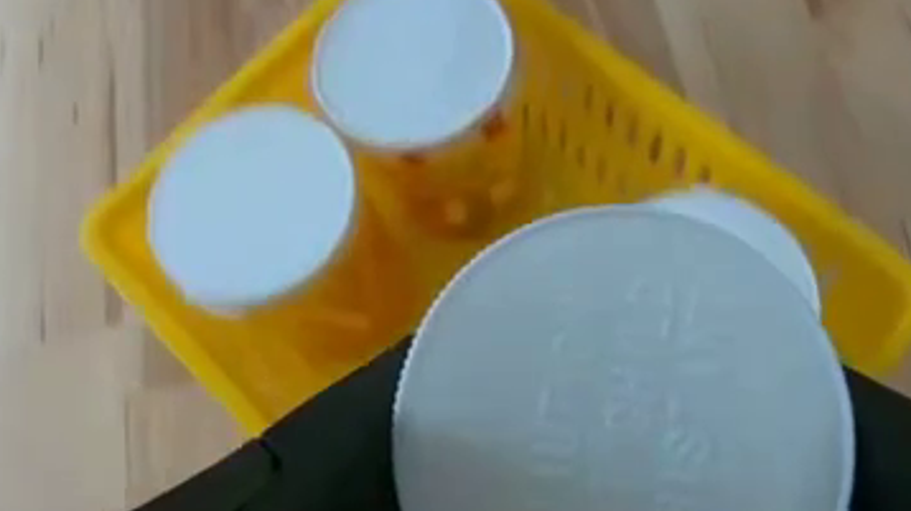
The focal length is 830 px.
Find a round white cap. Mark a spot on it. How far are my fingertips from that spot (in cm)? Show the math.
Where the fingertips would meet: pixel (613, 385), depth ~ 11.0 cm
Round white cap: pixel (253, 204), depth ~ 17.1 cm
Forward = object depth - fingertip depth = 17.1 - 11.0 = 6.1 cm
Right of the fingertips ~ -6.9 cm
Down from the fingertips ~ -2.7 cm
Straight-line distance = sqrt(forward**2 + right**2 + down**2) = sqrt(6.1**2 + (-6.9)**2 + (-2.7)**2) = 9.6 cm
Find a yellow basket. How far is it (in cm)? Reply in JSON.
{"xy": [624, 143], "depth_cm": 20.6}
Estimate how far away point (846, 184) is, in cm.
23.3
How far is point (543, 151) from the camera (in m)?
0.228
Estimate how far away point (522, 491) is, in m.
0.076
